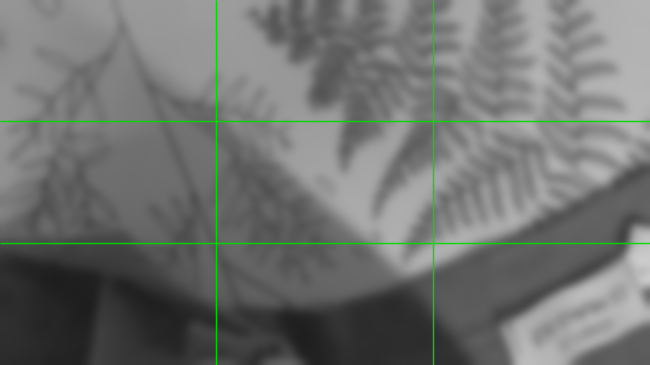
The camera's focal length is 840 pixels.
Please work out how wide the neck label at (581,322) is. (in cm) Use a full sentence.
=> The neck label at (581,322) is approximately 1.6 cm in width.
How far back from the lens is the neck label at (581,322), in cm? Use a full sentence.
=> Relative to the camera, the neck label at (581,322) sits at a depth of 19.6 cm.
